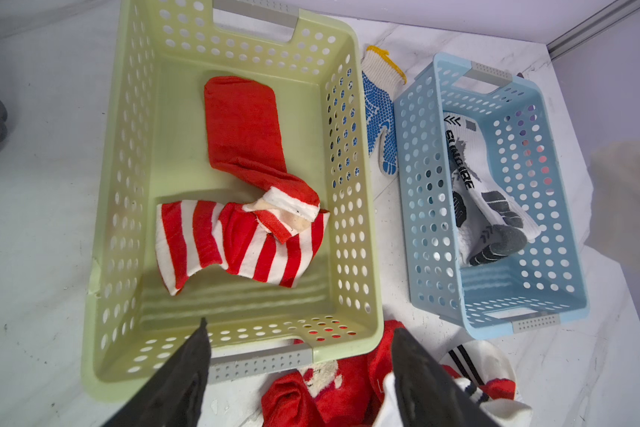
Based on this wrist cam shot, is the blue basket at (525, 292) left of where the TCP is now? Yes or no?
No
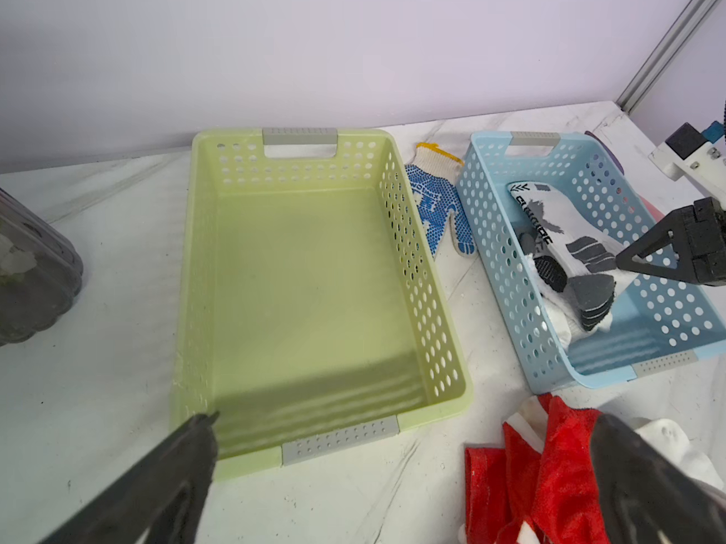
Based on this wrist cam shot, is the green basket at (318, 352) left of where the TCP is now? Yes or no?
Yes
